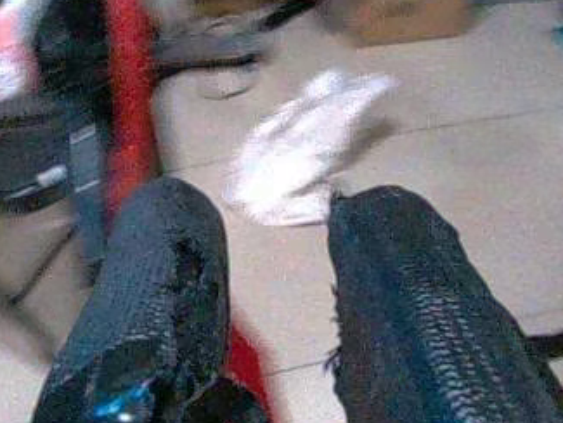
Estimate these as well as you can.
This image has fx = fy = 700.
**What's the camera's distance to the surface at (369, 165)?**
1462 mm

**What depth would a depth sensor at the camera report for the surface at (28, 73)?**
231 mm

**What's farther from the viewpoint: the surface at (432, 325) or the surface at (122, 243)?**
the surface at (122, 243)

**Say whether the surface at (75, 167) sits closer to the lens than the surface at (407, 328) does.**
no

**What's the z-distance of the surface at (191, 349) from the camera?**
70 mm

